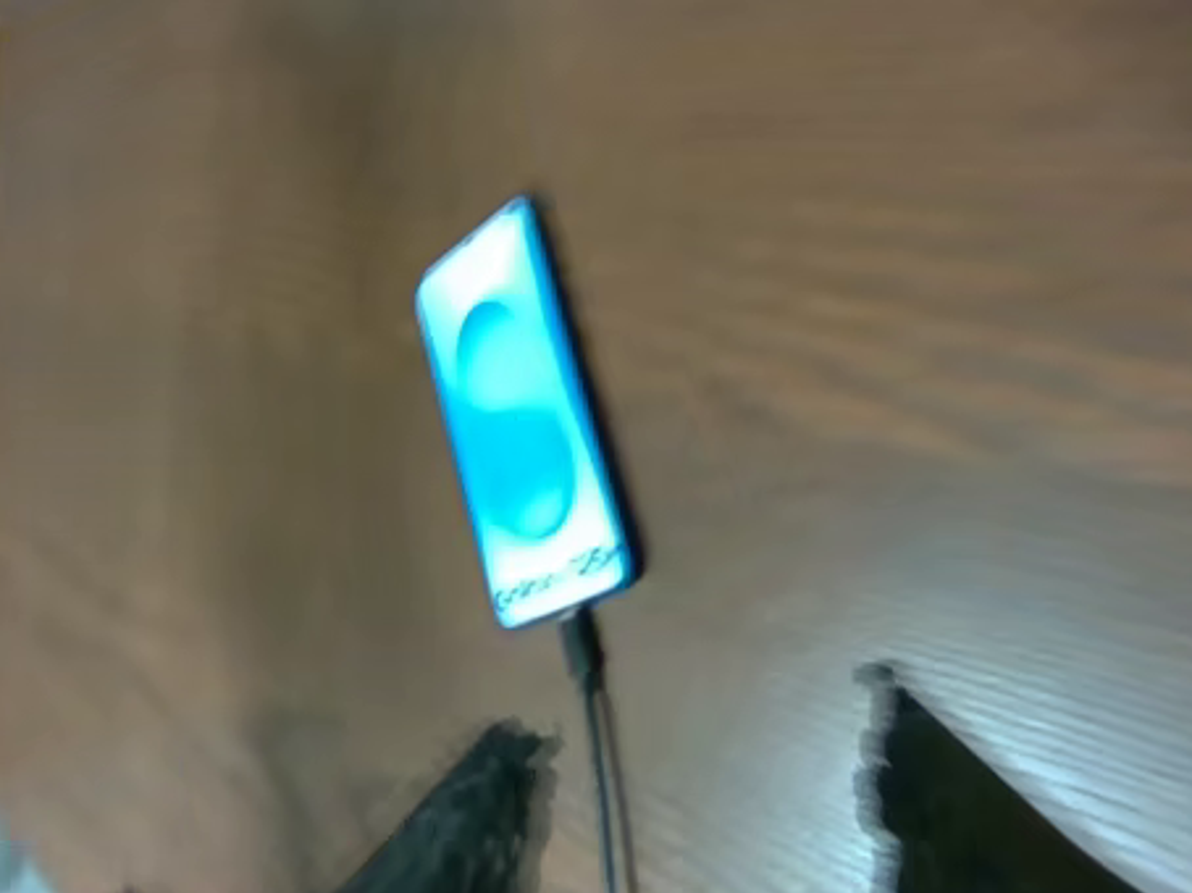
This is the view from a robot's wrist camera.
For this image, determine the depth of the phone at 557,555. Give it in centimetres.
32.2

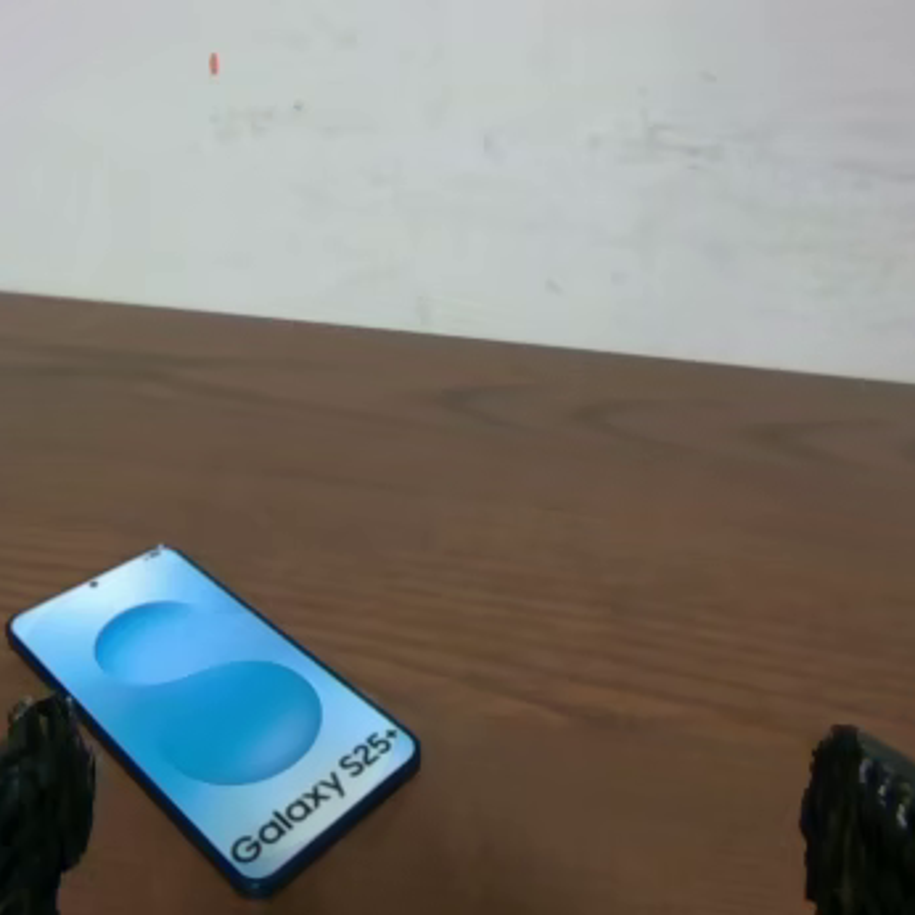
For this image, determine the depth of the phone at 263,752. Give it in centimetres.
28.6

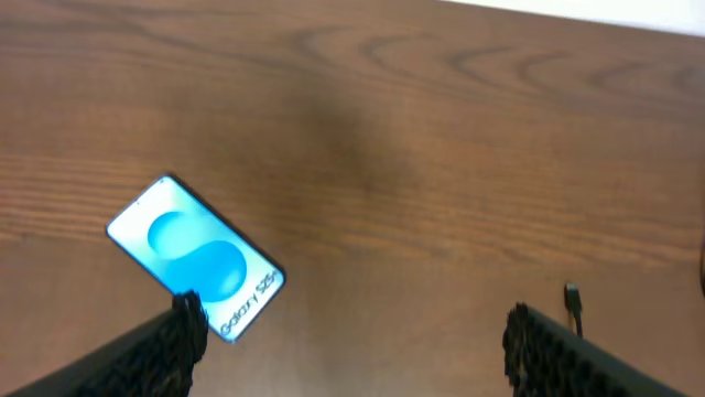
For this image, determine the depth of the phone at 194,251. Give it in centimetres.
32.4

